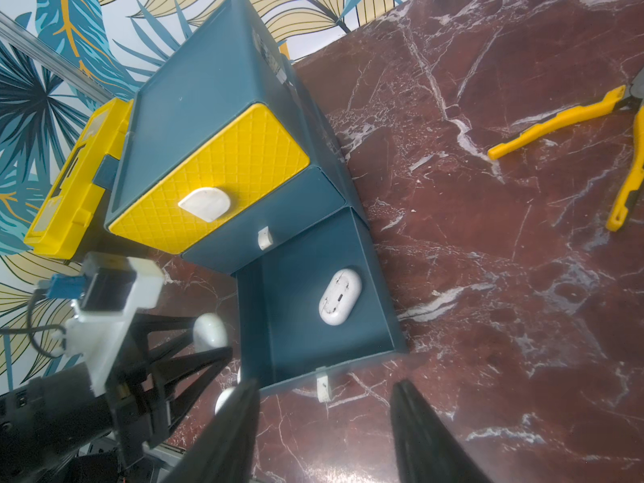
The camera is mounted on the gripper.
What's the camera's distance to the spot at 323,27, in mm?
579
Quick one: depth of the spot at 215,372, in mm?
274
Looking at this photo, what's the depth of the spot at 547,440, in mm?
220
Please identify which of the spot at 178,71 and the spot at 15,45 is nearest the camera.
spot at 178,71
What's the z-distance of the spot at 197,328 from the camera, in mm?
292
What is the distance between the camera and the spot at 282,399, in mm?
349
Determine the distance from the spot at 15,45 to the spot at 547,440. In mm, please.
1137
